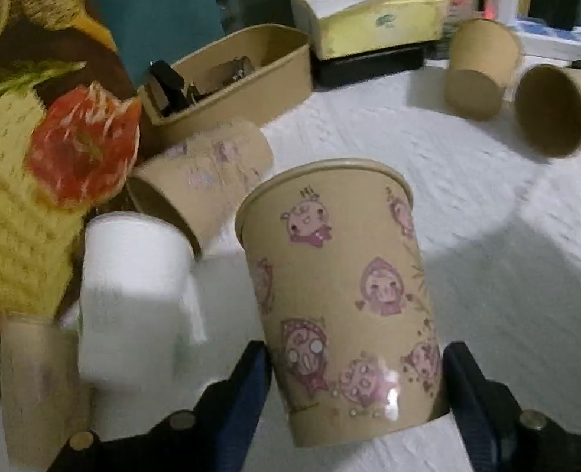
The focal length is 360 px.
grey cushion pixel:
No grey cushion in this image
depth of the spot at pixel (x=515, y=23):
31.4 centimetres
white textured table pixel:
(x=507, y=219)
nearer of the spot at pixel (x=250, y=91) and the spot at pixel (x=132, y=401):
The spot at pixel (x=132, y=401)
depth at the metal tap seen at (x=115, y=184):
Not visible
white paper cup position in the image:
(x=132, y=290)
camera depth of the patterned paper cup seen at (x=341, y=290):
10.1 centimetres
